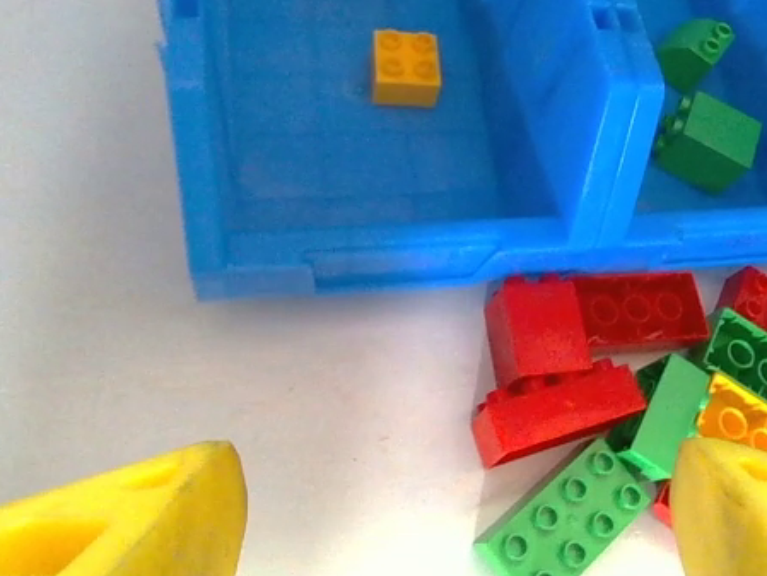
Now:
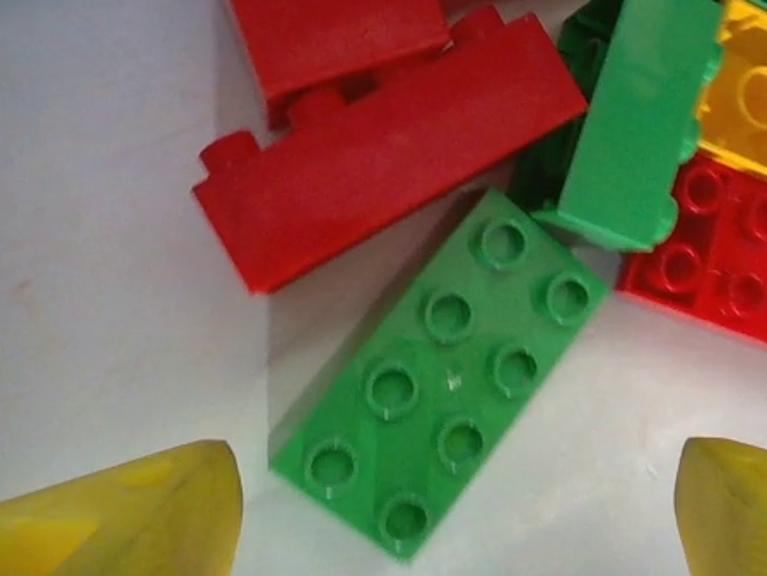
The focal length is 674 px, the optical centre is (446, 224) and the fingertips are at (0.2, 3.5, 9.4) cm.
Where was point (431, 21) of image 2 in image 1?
[585, 359]
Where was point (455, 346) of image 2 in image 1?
[577, 504]
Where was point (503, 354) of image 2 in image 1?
[598, 515]
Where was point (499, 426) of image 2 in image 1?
[594, 551]
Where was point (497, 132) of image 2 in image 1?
[608, 409]
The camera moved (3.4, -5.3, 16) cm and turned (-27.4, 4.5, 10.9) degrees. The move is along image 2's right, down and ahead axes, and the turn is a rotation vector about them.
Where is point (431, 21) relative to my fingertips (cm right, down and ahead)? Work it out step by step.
Match in image 1: (585, 359)
Lens distortion: small
Corrected for the turn = (585, 359) rotated by (27.4, -4.5, -10.9) degrees = (525, 7)
Shift in x = 525 - 431 = 94 px
Pixels from centre = 525 - 446 = 79 px
Depth = (focal length · move right - pixels from centre · move ahead) / shift = (674 · 3.4 - 79 · 16) / 94 = (2291.6 - 1264) / 94 = 1027.6 / 94 = 10.9 cm
Right of the camera = (x - centre x) · depth / focal length = (431 - 446) · 10.9 / 674 = -0.2 cm
Down from the camera = (y - centre y) · depth / focal length = (21 - 224) · 10.9 / 674 = -3.3 cm
From the fingertips = (right, down, depth) - fingertips = (-0.2, -3.3, 10.9) - (0.2, 3.5, 9.4) = (-0.4, -6.8, 1.5) cm
If I closed now, would that point be between the fingertips? no
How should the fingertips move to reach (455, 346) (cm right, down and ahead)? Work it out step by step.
Match in image 1: (577, 504)
Lens distortion: small
Corrected for the turn = (577, 504) rotated by (27.4, -4.5, -10.9) degrees = (532, 145)
Shift in y = 145 - 346 = -201 px
Pixels from centre = 145 - 224 = -79 px
Depth = (focal length · move down - pixels from centre · move ahead) / shift = (674 · (-5.3) - (-79) · 16) / (-201) = (-3572.2 - (-1264)) / (-201) = -2308.2 / (-201) = 11.5 cm
Right of the camera = (x - centre x) · depth / focal length = (455 - 446) · 11.5 / 674 = 0.2 cm
Down from the camera = (y - centre y) · depth / focal length = (346 - 224) · 11.5 / 674 = 2.1 cm
From the fingertips = (right, down, depth) - fingertips = (0.2, 2.1, 11.5) - (0.2, 3.5, 9.4) = (0.0, -1.4, 2.1) cm
If I closed now, would that point be between the fingertips? no
